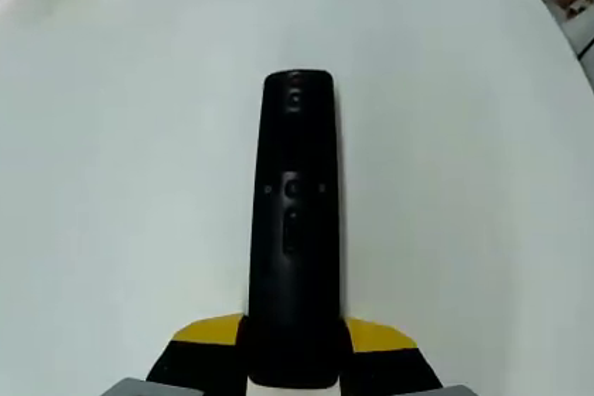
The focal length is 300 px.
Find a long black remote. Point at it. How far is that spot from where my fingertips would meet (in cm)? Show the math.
Where the fingertips would meet: pixel (291, 285), depth ≈ 12.4 cm
Long black remote: pixel (292, 328), depth ≈ 9.7 cm
Forward = object depth − fingertip depth = 9.7 − 12.4 = -2.7 cm
Right of the fingertips ≈ 0.1 cm
Down from the fingertips ≈ 0.7 cm
Total distance = √(forward² + right² + down²) = √((-2.7)² + 0.1² + 0.7²) = 2.8 cm
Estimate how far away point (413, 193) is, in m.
0.143
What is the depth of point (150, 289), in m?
0.124
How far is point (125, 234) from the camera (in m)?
0.133
